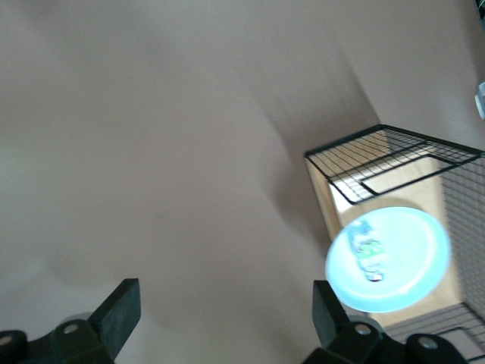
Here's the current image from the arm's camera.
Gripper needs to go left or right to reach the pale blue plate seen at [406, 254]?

Right, I think.

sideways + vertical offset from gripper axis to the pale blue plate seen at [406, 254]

Move 26.4 centimeters to the right and 7.2 centimeters down.

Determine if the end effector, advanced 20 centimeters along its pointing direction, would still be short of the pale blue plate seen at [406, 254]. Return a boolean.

true

